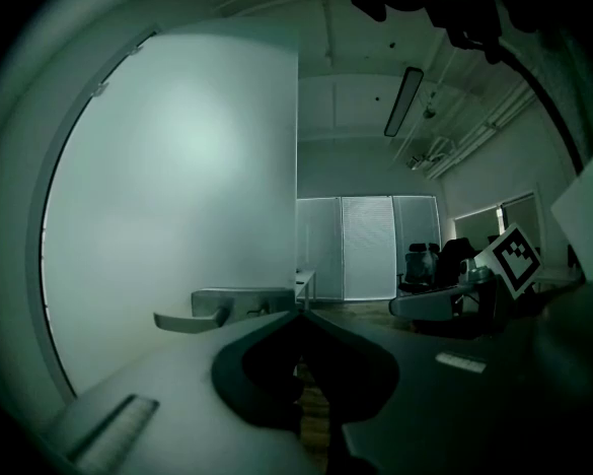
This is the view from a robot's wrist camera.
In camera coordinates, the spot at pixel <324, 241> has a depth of 3.22 m.
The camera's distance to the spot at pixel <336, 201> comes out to 3.24 m.
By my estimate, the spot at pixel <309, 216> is 3.33 m from the camera.
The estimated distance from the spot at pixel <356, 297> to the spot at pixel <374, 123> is 3.64 m.
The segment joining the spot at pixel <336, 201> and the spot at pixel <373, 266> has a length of 1.61 m.
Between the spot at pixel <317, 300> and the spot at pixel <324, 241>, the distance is 1.30 m.
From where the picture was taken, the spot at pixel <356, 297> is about 2.98 m away.
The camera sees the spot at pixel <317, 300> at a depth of 3.12 m.
